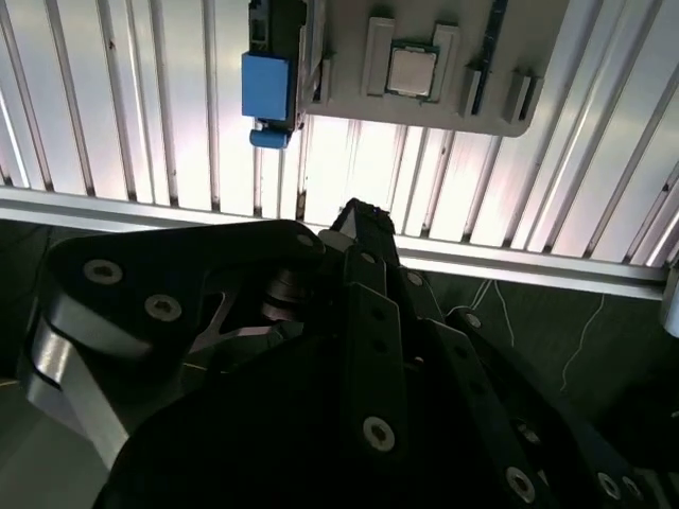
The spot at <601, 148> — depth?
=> 351 millimeters
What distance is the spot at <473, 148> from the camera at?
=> 357 millimeters
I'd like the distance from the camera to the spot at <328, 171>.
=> 375 millimeters
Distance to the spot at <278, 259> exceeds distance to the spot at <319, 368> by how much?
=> 21 millimeters
